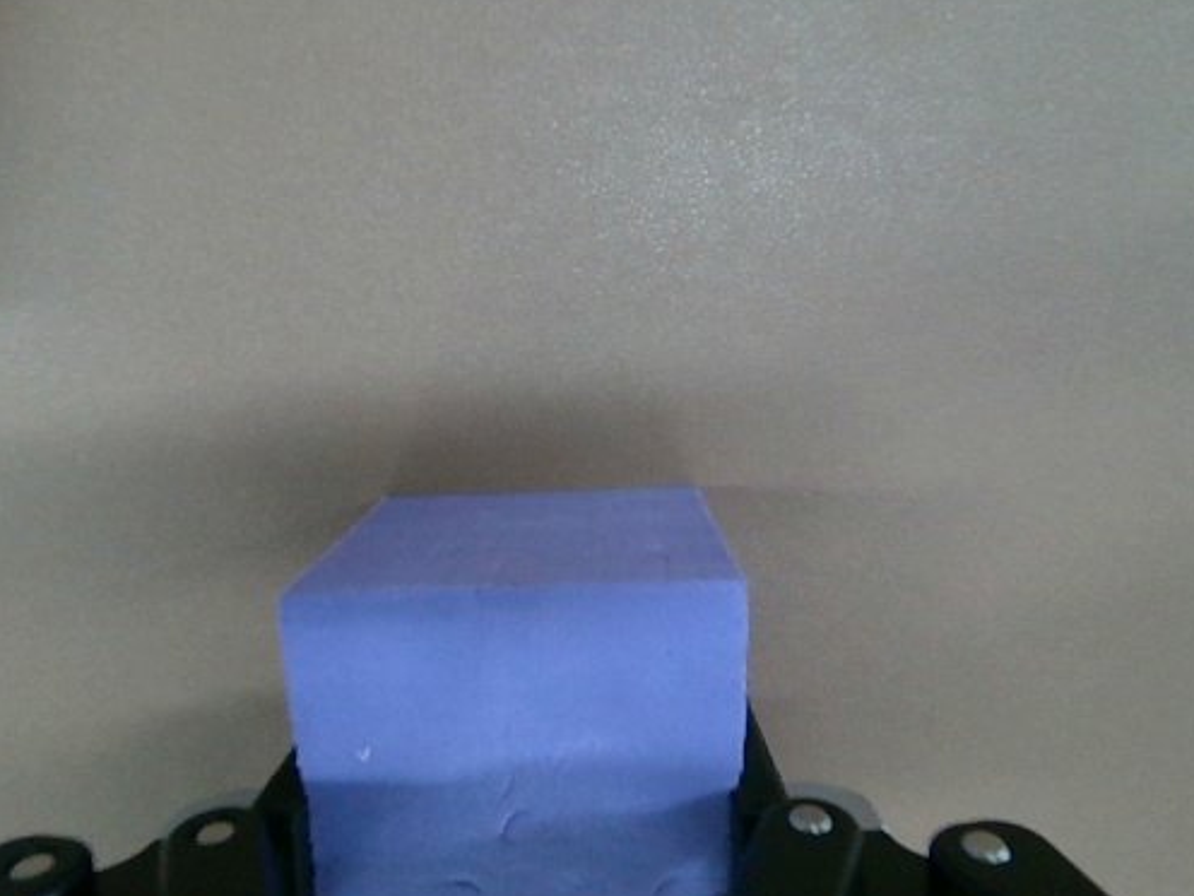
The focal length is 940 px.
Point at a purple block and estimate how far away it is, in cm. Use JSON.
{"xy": [521, 665], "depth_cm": 11.5}
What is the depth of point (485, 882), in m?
0.117
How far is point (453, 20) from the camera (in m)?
0.167
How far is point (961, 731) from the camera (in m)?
0.180
